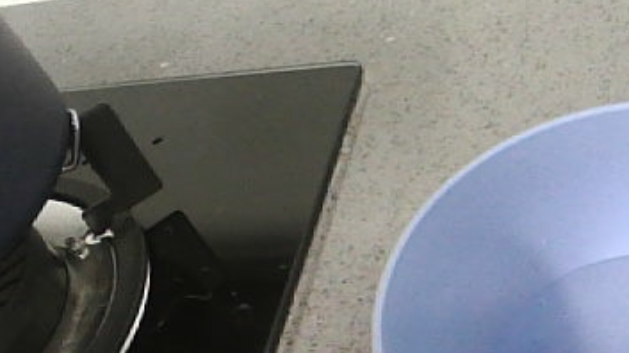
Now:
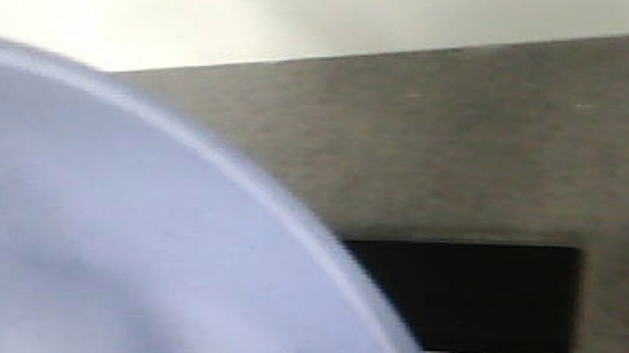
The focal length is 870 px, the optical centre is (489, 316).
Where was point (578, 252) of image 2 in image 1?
[359, 68]
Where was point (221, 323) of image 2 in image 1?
out of view
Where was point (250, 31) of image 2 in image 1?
out of view
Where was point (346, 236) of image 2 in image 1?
[145, 91]
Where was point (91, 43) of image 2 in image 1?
out of view
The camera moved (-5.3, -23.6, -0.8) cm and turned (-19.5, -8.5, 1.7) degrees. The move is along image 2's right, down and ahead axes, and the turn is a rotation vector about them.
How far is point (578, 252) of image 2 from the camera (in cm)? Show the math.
Same point in image 1: (359, 68)
Lens distortion: small
Corrected for the turn = (359, 68) rotated by (19.5, 8.5, -1.7) degrees = (466, -294)
Disparity in y = -294 - 252 = -546 px
Pixels from centre = -294 - 316 = -610 px
Depth = (focal length * move down - pixels from centre * move ahead) / disparity = (870 * (-23.6) - (-610) * (-0.8)) / (-546) = (-20532 - 488) / (-546) = -21020 / (-546) = 38.5 cm
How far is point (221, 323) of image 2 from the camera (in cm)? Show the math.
Same point in image 1: out of view, so can't triangulate
Depth: about 15.1 cm
